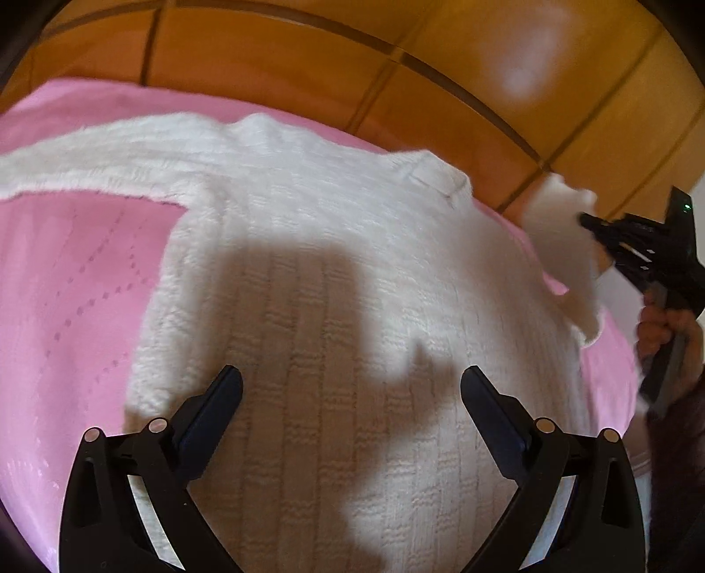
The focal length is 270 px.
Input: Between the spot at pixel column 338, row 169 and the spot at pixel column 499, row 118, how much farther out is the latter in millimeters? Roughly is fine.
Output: roughly 103mm
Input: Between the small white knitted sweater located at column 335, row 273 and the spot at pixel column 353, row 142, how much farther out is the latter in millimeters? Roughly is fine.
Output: roughly 188mm
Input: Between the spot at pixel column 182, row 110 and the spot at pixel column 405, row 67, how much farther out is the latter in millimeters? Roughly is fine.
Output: roughly 66mm
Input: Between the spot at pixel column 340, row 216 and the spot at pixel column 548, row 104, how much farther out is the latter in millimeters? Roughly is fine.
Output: roughly 97mm
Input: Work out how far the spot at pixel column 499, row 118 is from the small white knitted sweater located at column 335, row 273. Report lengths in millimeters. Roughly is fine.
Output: roughly 434mm
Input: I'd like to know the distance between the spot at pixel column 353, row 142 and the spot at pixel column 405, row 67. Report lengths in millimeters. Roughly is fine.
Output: roughly 148mm
